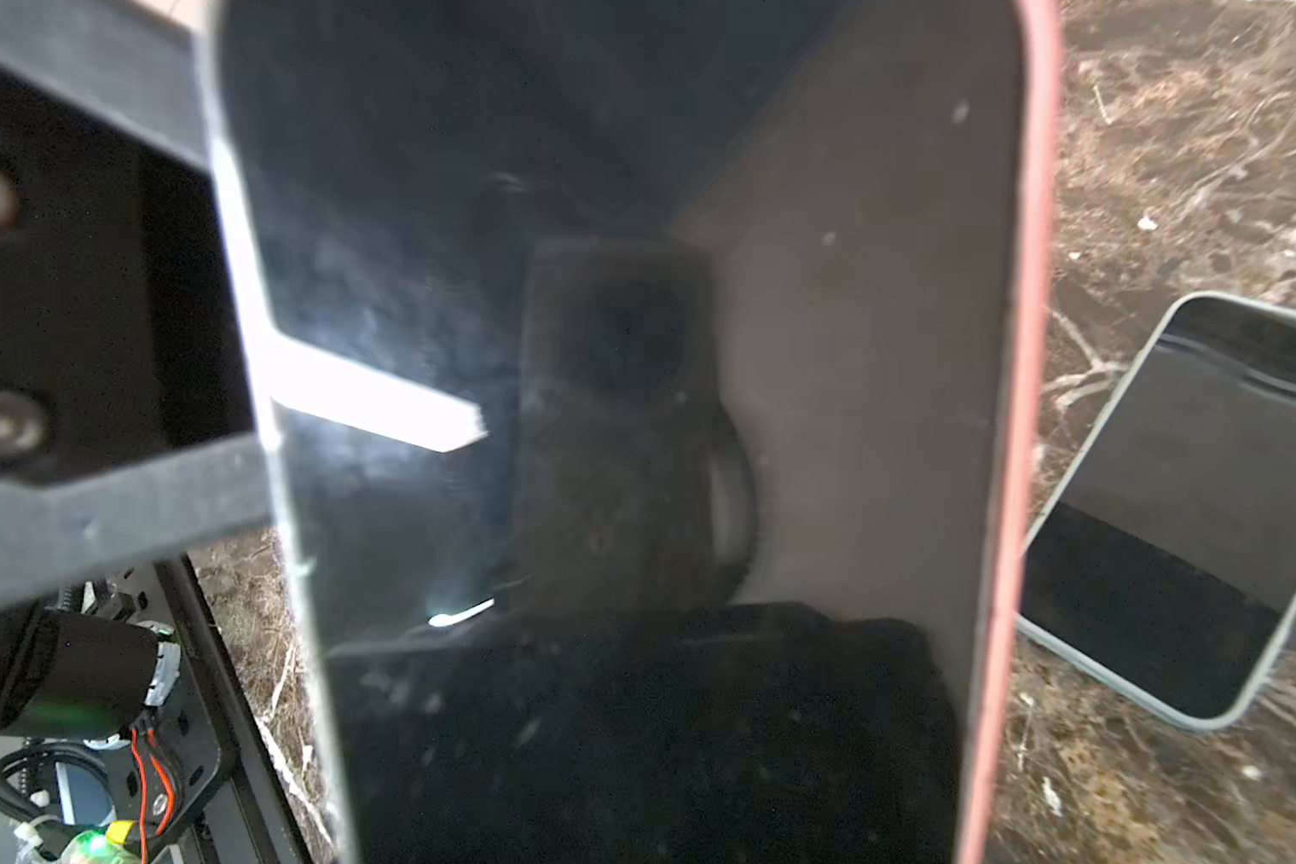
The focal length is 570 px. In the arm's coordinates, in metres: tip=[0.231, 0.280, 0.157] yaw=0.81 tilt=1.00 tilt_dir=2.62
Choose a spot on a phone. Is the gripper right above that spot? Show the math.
Phone: pixel (1208, 496)
Going straight down, the gripper lands at: (805, 818)
Gap right in the image ≈ 0.152 m
Gap up in the image ≈ 0.095 m
Image right, in the arm's axes = (cos(yaw), sin(yaw)) = (cos(0.81), sin(0.81)) = (0.689, 0.724)
Image up, in the arm's axes = (-sin(yaw), cos(yaw)) = (-0.724, 0.689)
Move = gap right * image right + gap up * image up = 0.152 * (0.689, 0.724) + 0.095 * (-0.724, 0.689) = (0.036, 0.176) m
New position = tip + move = (0.231, 0.280) + (0.036, 0.176) = (0.267, 0.456) m
Distance to move = sqrt(0.036^2 + 0.176^2) = 0.180 m
Lined up (within 0.02 m)? 0.180 >= 0.02, so no
